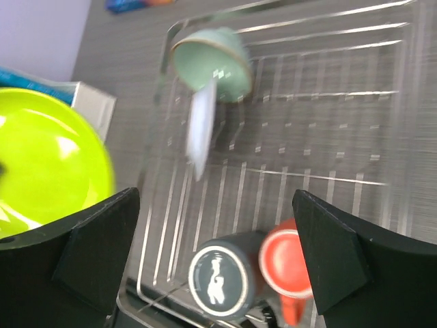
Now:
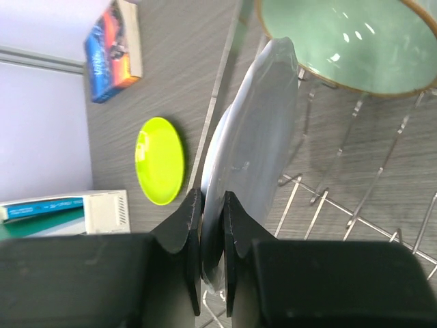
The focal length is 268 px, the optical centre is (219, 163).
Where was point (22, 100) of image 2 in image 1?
out of view
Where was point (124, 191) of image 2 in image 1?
[114, 99]
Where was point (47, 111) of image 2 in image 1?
out of view
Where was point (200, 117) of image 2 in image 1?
hidden
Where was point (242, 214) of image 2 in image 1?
on the gripper
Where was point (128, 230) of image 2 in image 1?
[103, 137]
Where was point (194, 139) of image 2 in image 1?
hidden
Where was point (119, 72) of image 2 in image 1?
out of view
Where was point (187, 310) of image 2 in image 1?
on the gripper
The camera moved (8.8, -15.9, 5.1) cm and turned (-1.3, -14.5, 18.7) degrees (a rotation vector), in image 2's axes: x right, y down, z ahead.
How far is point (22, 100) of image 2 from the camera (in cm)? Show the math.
In image 1: out of view, so can't triangulate
Estimated depth ≈ 66.7 cm
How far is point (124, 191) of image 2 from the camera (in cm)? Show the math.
In image 1: (114, 99)
Lens distortion: small
Without the rotation = (114, 99) rotated by (1.3, 14.5, -18.7) degrees = (171, 121)
Disparity in y = 121 - 191 = -70 px
Pixels from centre = 121 - 163 = -42 px
Depth = (focal length * move down - pixels from centre * move ahead) / disparity = (268 * (-15.9) - (-42) * 5.1) / (-70) = (-4261.2 - (-214.2)) / (-70) = -4047 / (-70) = 57.8 cm
